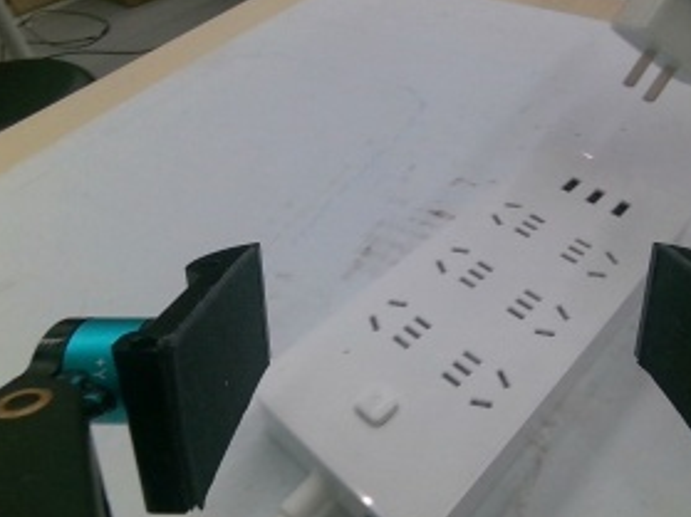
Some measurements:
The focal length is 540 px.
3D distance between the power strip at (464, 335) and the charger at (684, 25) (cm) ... 14.4
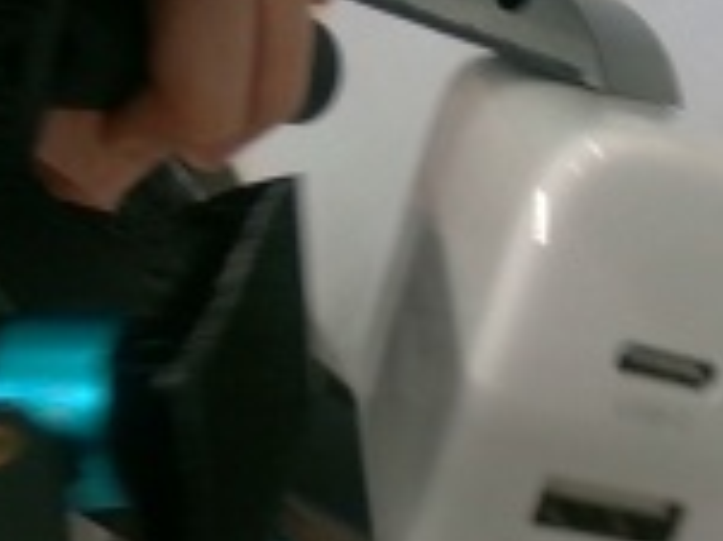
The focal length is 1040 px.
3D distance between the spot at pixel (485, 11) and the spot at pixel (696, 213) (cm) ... 3.9
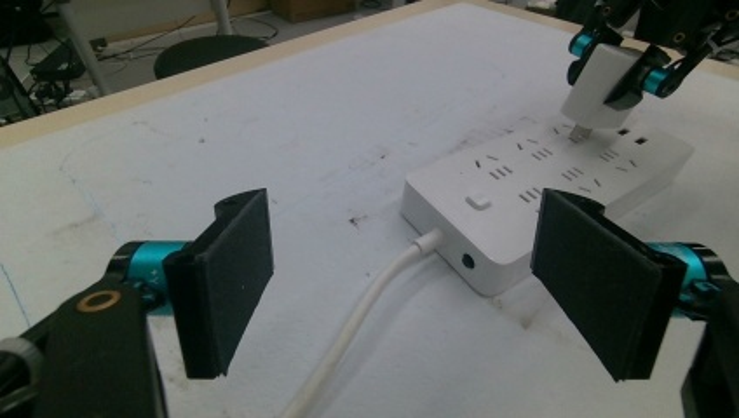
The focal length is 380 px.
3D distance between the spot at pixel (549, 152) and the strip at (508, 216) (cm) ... 8.3
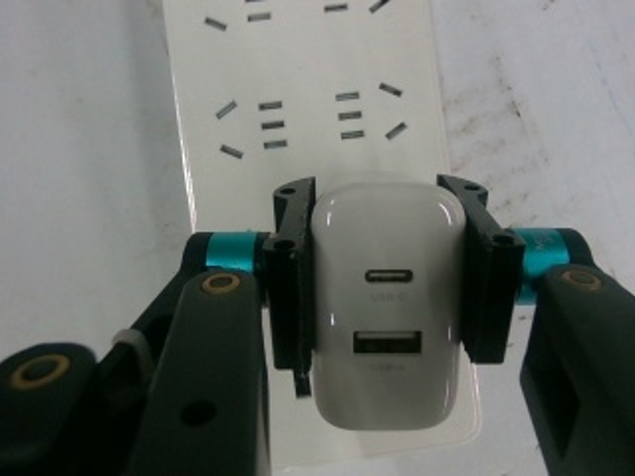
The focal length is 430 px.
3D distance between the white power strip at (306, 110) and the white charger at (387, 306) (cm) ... 7.4
